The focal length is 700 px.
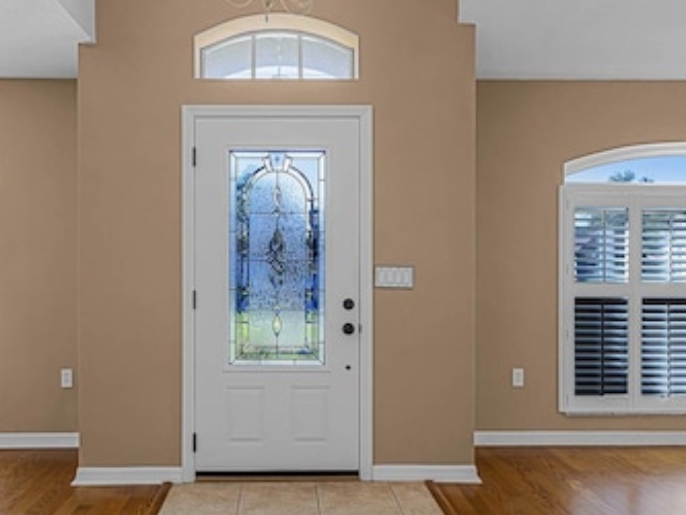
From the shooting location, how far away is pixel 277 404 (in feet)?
13.5

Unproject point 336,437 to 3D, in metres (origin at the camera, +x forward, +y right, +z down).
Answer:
(4.13, -0.04, 1.06)

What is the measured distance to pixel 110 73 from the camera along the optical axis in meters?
3.98

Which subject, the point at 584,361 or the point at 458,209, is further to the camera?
the point at 584,361

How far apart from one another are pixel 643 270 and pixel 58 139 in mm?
4260

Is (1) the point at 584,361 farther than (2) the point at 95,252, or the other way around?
(1) the point at 584,361

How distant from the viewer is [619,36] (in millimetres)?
4448

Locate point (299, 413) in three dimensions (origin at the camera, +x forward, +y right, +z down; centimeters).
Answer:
(412, -26, 92)

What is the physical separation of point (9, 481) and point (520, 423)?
3.42 m

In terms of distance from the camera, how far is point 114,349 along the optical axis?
3975mm

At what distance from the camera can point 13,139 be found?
15.6ft

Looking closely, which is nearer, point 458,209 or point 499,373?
point 458,209

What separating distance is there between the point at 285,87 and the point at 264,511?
93.3 inches

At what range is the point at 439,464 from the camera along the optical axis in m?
4.15

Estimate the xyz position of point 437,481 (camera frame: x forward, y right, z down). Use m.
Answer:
(4.12, 0.54, 1.30)

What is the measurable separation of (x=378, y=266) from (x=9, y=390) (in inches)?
108

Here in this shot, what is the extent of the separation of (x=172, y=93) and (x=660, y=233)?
3559mm

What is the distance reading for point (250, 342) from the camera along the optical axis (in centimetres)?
411

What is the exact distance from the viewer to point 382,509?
363 cm

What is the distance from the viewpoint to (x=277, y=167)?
4.12 m

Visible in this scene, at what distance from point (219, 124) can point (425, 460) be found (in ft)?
7.58
